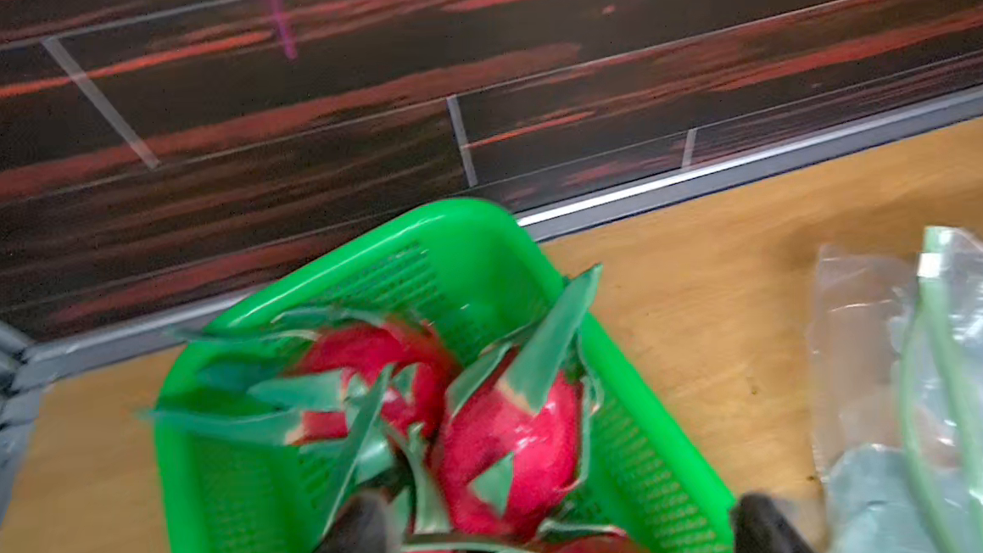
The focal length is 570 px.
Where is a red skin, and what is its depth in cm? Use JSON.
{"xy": [490, 429], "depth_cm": 33.3}
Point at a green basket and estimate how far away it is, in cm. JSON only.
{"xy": [451, 266], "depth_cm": 44.1}
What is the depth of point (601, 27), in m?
0.434
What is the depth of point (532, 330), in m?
0.358
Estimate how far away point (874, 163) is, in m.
0.573
